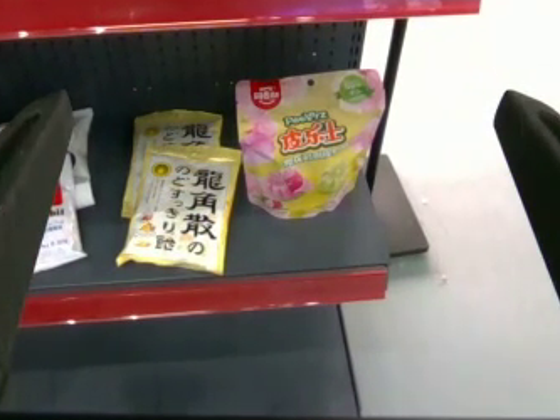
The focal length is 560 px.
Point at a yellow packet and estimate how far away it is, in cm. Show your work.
Position in the image: (182, 189)
Endpoints: (139, 200), (230, 214)
Size in the image = √((230 − 139)² + (214 − 200)²) = 92 px
True size ≈ 12.3 cm
Depth = focal length × true size ÷ size in the image = 560 × 12.3 ÷ 92 = 74.9 cm
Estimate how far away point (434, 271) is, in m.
1.412
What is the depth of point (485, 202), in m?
1.563
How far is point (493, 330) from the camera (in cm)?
130.1
